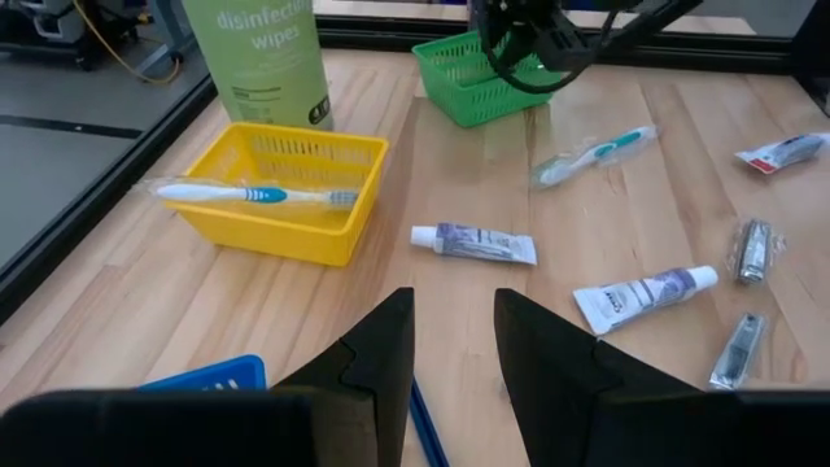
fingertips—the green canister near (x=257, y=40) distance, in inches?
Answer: 13.4
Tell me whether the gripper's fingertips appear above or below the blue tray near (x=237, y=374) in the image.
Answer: Above
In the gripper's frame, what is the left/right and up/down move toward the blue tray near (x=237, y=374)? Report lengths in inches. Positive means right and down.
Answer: [-4.3, 3.6]
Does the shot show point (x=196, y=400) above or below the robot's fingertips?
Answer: Below
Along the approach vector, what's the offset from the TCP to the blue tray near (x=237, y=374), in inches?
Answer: 3.6
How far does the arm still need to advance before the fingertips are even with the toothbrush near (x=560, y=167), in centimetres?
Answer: 31.3
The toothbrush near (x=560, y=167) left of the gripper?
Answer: No
